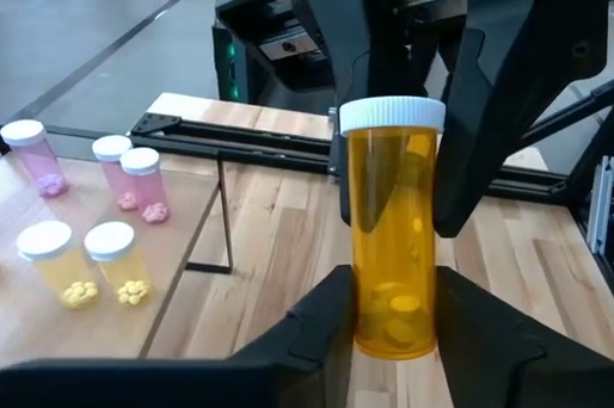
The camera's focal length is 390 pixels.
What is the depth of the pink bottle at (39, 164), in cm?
29.4
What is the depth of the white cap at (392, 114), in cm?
9.7
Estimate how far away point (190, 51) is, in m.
2.60
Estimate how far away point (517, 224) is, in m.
0.61
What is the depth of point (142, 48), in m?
2.54
